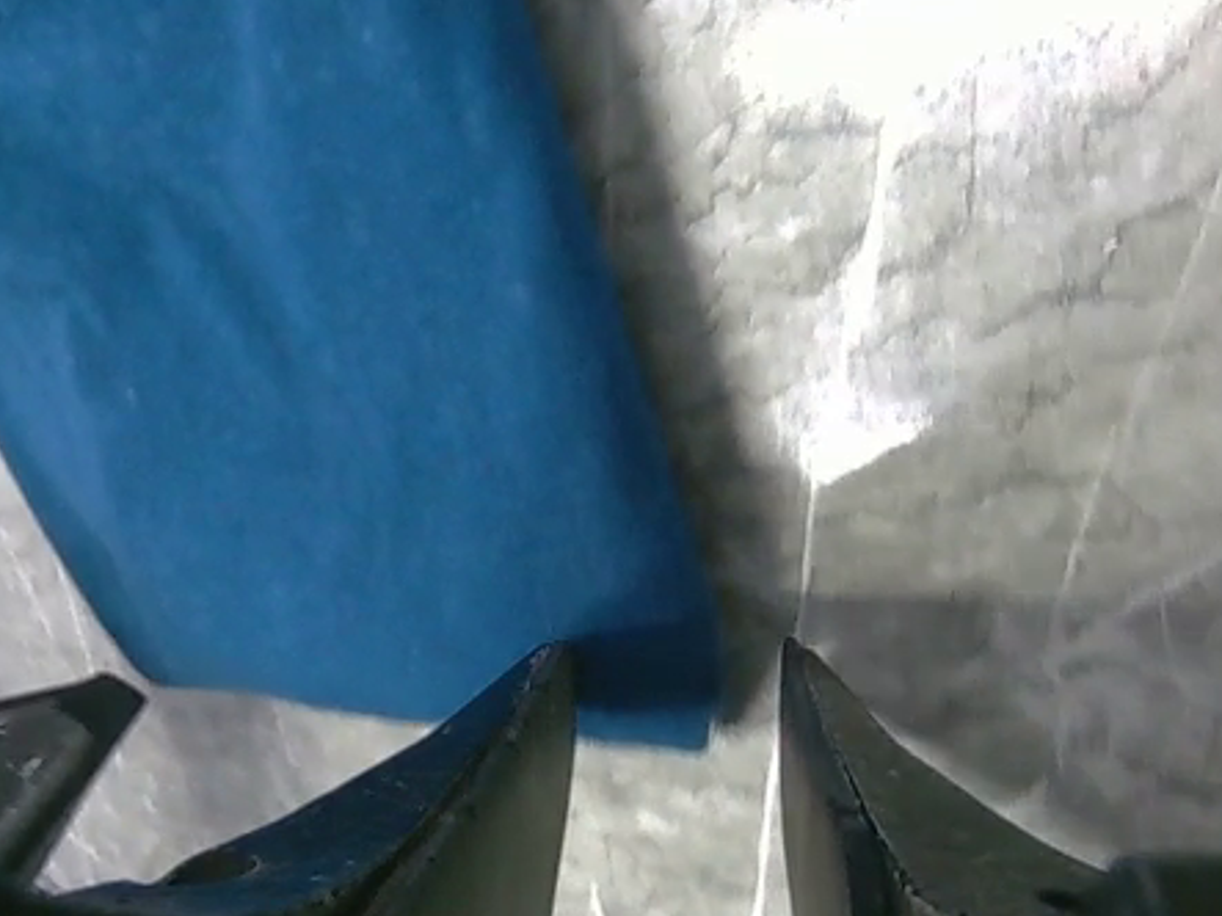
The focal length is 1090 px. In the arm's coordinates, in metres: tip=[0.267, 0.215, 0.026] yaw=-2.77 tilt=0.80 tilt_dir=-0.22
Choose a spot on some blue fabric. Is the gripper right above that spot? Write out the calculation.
Blue fabric: at (208, 166)
Going straight down, the gripper lands at: (732, 638)
Error right in the image ≈ -0.099 m
Error up in the image ≈ 0.060 m
Image right, in the arm's axes = (cos(yaw), sin(yaw)) = (cos(-2.77), sin(-2.77)) = (-0.932, -0.363)
Image up, in the arm's axes = (-sin(yaw), cos(yaw)) = (0.363, -0.932)
Move = error right × image right + error up × image up = -0.099 × (-0.932, -0.363) + 0.060 × (0.363, -0.932) = (0.114, -0.020) m
Target = tip + move = (0.267, 0.215) + (0.114, -0.020) = (0.381, 0.195) m
Distance to move = √(0.114² + (-0.020)²) = 0.116 m
Lined up (within 0.02 m)? 0.116 ≥ 0.02, so no
